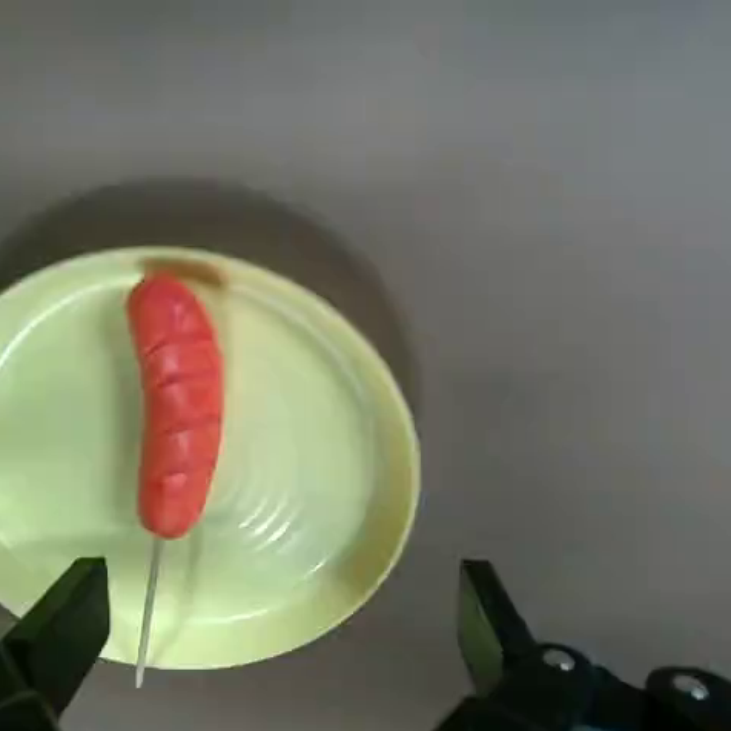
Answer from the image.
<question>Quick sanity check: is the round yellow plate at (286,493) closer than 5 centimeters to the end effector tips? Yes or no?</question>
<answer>No.</answer>
